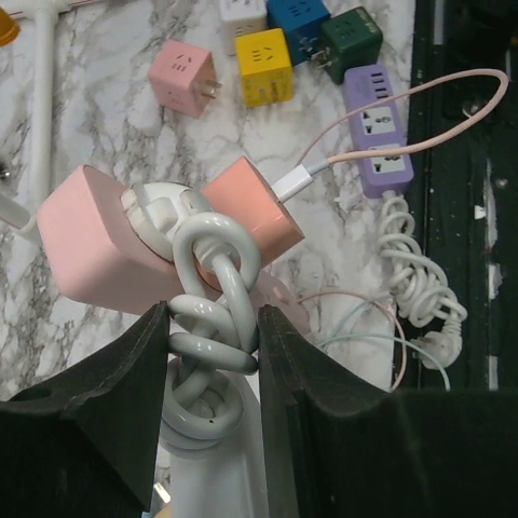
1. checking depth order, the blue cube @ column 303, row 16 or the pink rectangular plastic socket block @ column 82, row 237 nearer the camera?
pink rectangular plastic socket block
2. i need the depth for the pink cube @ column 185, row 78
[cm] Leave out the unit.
48.8
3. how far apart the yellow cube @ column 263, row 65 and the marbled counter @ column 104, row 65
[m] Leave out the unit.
0.245
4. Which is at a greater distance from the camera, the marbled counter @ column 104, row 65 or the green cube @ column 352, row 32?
marbled counter
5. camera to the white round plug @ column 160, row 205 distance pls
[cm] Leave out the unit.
14.3
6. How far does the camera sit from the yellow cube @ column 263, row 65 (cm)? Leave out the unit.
48.2
